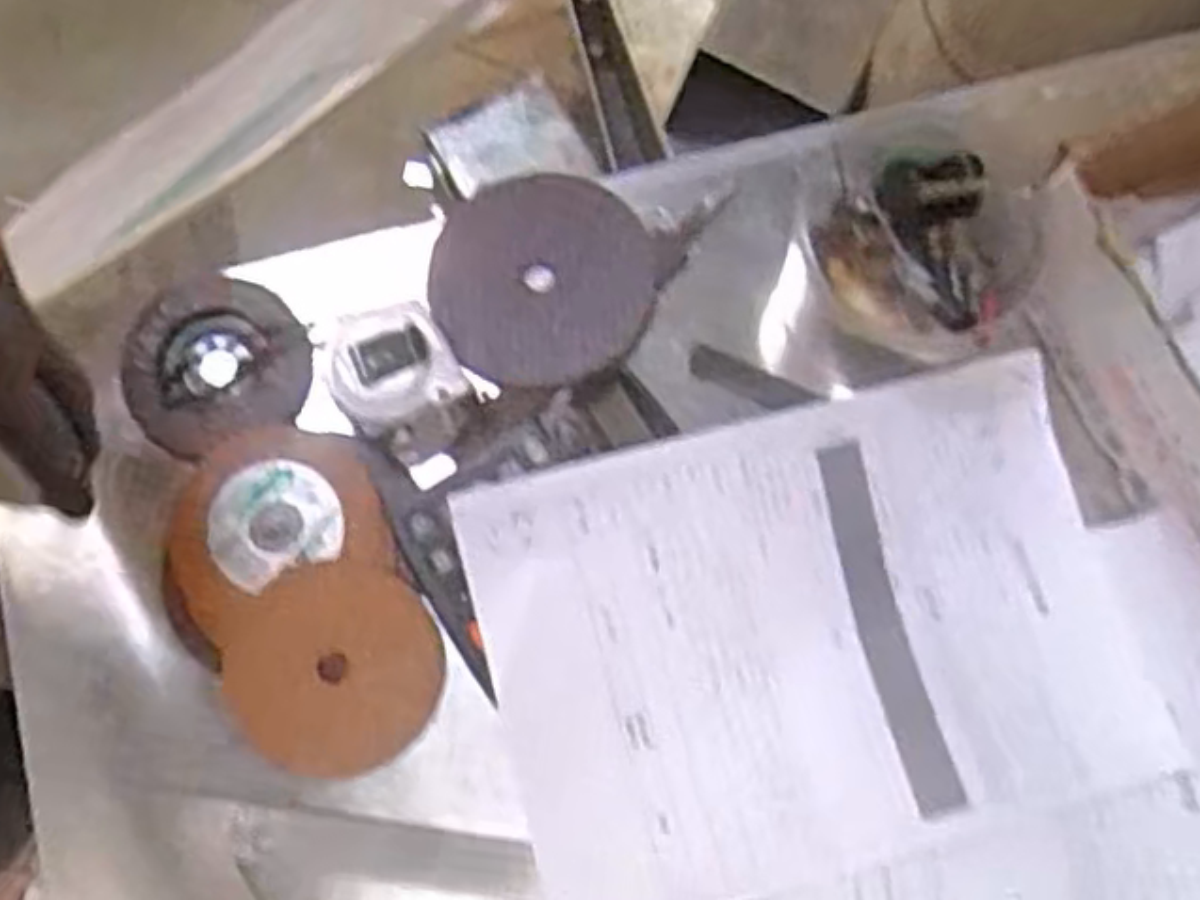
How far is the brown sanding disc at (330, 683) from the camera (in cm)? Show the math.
Opposite edges: (219, 670), (445, 670)
Physical span ≈ 11.1 cm
Span in the image = 445 - 219 = 226 px
Focal length ≈ 1180 px
Depth = focal length × physical span / span in the image = 1180 × 11.1 / 226 = 58.0 cm
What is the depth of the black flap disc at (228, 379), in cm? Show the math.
Opposite edges: (119, 369), (313, 369)
Physical span ≈ 10.1 cm
Span in the image = 313 - 119 = 194 px
Depth = focal length × physical span / span in the image = 1180 × 10.1 / 194 = 61.4 cm
